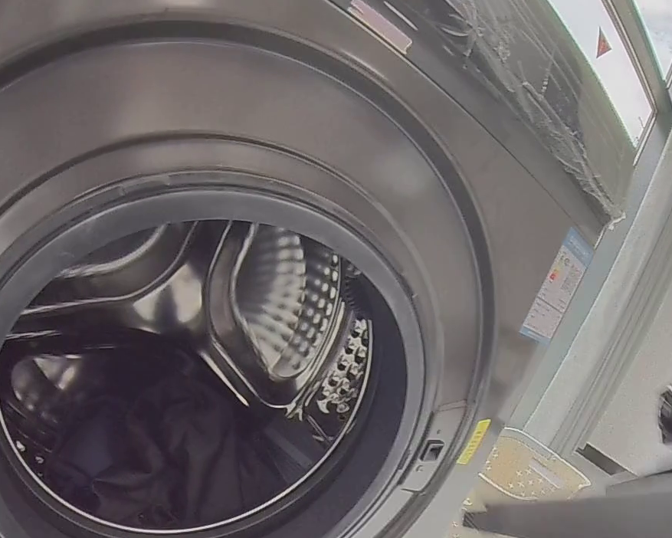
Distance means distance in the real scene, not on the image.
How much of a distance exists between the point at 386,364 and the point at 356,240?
0.404ft

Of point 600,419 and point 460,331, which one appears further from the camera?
point 600,419

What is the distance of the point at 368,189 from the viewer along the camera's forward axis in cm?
23.9

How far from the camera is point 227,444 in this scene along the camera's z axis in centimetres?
39.3

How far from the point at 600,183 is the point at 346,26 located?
25.6cm

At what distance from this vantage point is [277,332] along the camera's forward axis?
56.1 centimetres

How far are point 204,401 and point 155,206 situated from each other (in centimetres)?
27.8

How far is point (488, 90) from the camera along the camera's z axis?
9.41 inches

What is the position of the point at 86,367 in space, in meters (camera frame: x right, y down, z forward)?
(-0.301, 0.098, 0.444)

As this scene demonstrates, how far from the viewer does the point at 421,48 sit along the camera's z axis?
21.4 cm

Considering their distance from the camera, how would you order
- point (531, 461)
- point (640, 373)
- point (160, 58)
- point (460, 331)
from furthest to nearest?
point (640, 373) > point (531, 461) > point (460, 331) > point (160, 58)

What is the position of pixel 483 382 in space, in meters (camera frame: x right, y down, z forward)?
(0.133, 0.100, 0.335)

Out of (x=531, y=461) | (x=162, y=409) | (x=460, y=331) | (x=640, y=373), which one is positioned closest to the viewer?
(x=460, y=331)

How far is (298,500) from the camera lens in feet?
1.140

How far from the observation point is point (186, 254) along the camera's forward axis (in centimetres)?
46.5

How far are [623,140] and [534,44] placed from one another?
167mm

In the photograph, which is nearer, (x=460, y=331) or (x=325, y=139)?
(x=325, y=139)

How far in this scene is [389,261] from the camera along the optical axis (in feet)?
0.836

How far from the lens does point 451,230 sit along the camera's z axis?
0.887ft

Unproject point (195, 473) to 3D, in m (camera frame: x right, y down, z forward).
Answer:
(-0.147, 0.190, 0.358)

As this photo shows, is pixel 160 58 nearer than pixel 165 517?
Yes

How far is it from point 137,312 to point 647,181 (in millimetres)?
2123

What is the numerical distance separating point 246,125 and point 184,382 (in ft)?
1.009
